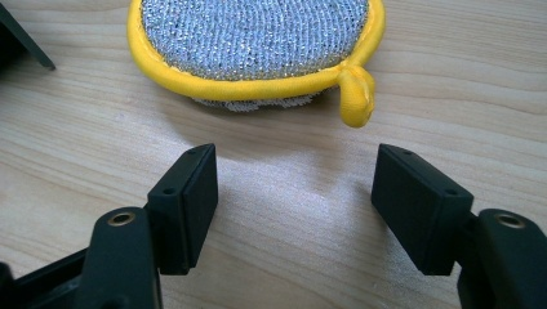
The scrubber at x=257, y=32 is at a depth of 11.0cm.
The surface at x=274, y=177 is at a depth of 11.3cm.
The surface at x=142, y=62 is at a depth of 11.2cm.
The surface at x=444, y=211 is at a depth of 6.4cm.
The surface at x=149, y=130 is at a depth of 12.4cm.
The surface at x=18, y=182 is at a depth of 11.3cm.
